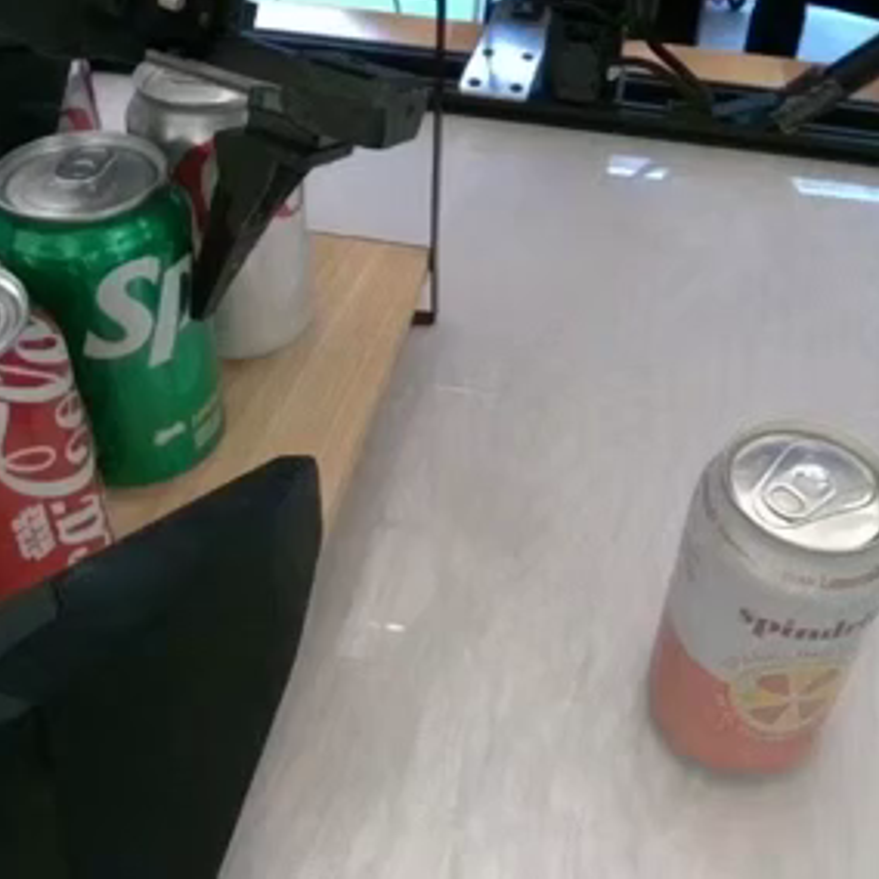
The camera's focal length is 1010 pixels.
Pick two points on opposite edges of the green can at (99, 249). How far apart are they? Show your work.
Physical size ≈ 12.4 cm
Opposite edges: (44, 139), (202, 455)
Size in the image = √((202 - 44)² + (455 - 139)²) = 353 px
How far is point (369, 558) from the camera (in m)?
0.411
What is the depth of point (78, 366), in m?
0.323
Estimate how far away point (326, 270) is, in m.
0.482
